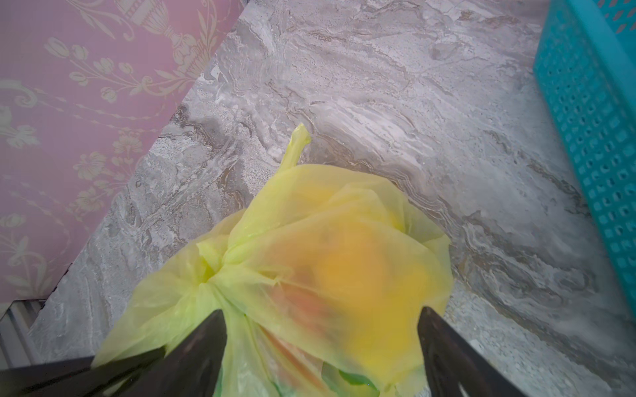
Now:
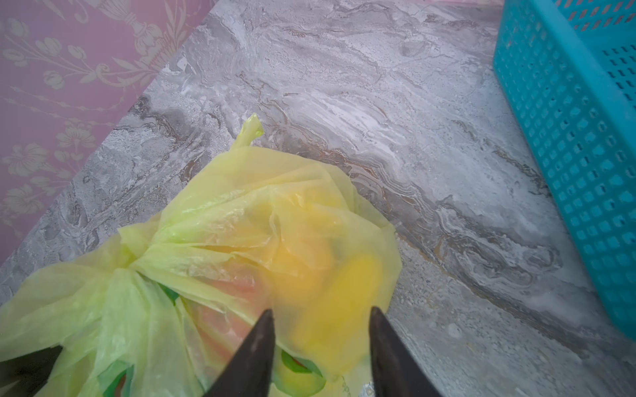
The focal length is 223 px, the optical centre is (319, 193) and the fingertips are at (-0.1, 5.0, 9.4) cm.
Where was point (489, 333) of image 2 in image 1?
[512, 352]
